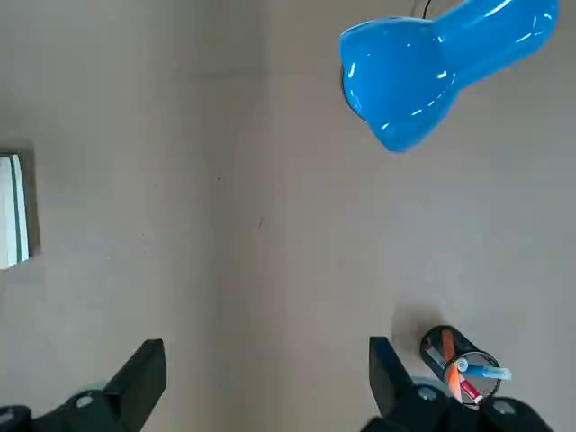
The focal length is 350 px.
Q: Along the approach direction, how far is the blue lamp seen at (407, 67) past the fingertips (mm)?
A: ~103 mm
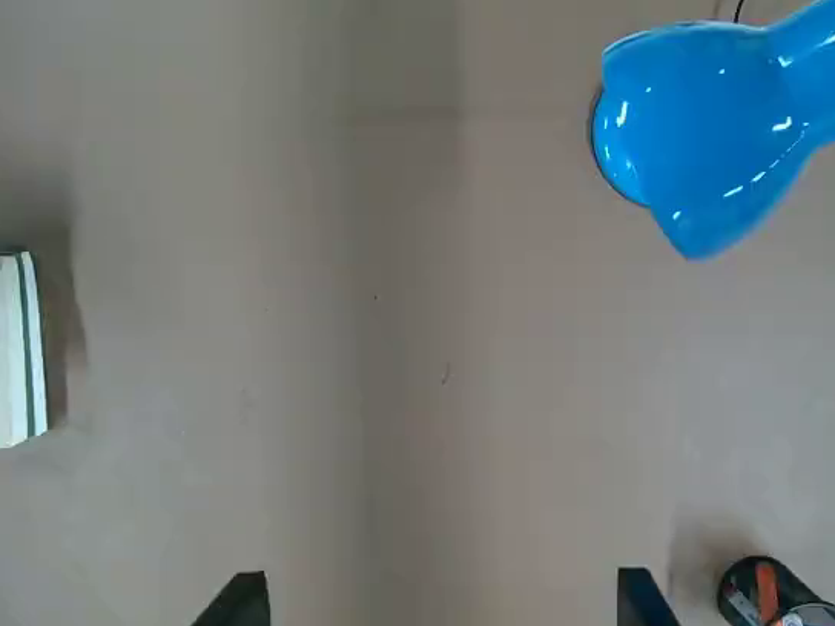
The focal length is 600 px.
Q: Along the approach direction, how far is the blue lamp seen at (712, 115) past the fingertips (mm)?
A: ~95 mm
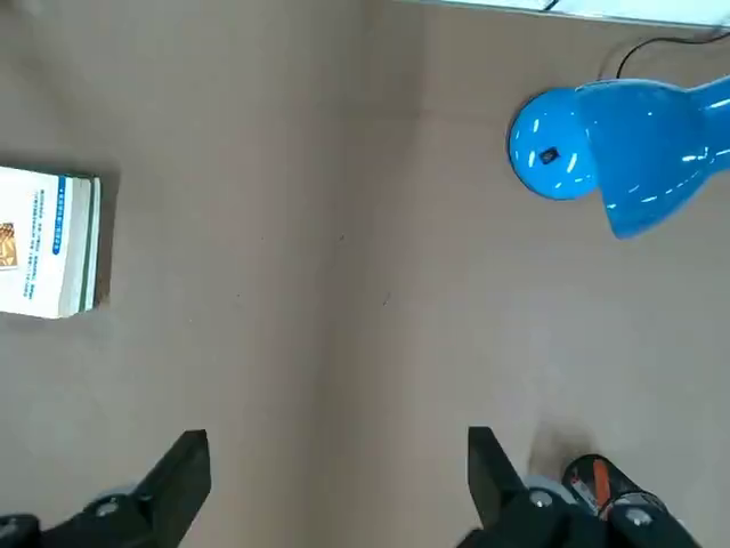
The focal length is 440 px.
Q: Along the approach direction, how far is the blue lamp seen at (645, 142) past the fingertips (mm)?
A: ~116 mm
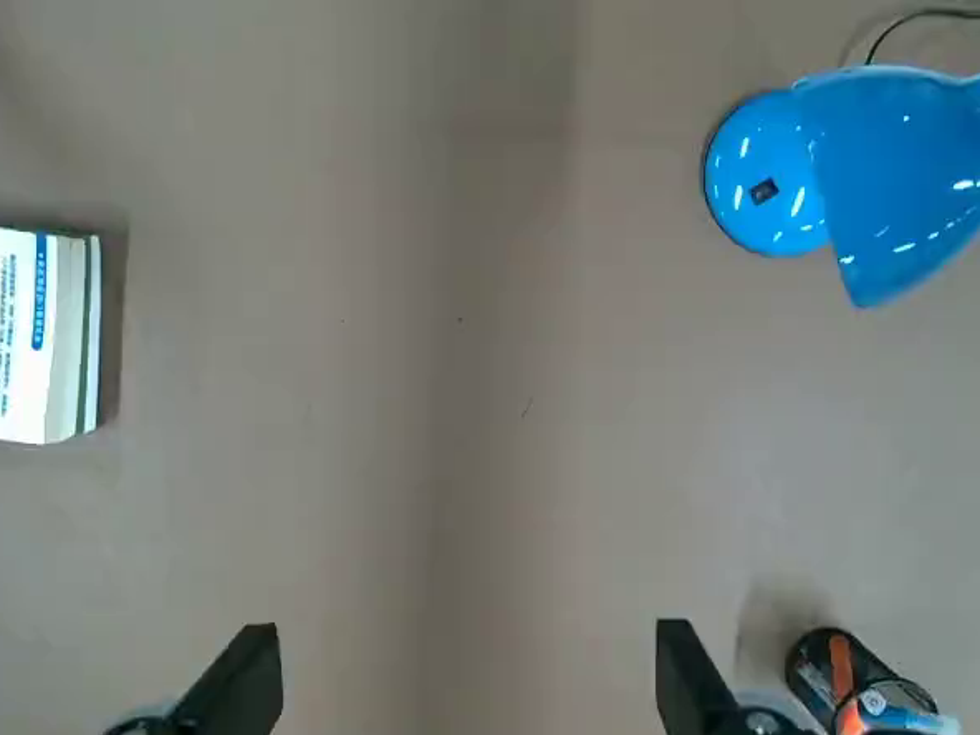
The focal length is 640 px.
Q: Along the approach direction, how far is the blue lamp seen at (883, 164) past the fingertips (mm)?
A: ~109 mm
